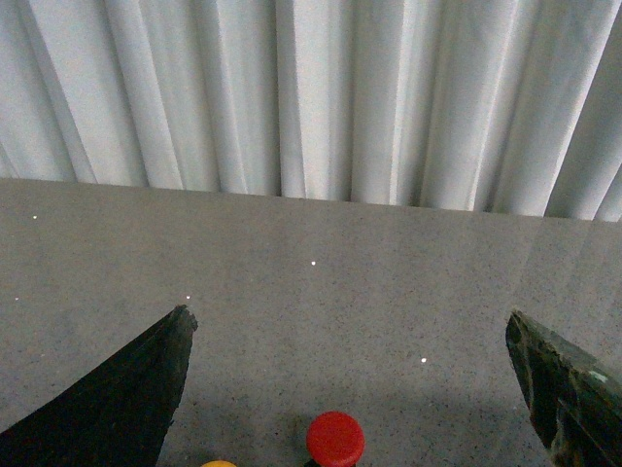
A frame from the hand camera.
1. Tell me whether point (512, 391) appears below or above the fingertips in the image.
Point (512, 391) appears below the fingertips in the image.
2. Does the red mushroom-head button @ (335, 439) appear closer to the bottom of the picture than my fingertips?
Yes.
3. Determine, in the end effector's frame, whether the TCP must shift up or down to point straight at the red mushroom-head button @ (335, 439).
In the gripper frame, the vertical direction toward the red mushroom-head button @ (335, 439) is down.
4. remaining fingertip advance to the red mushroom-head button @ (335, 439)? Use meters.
The red mushroom-head button @ (335, 439) is 0.071 m ahead.
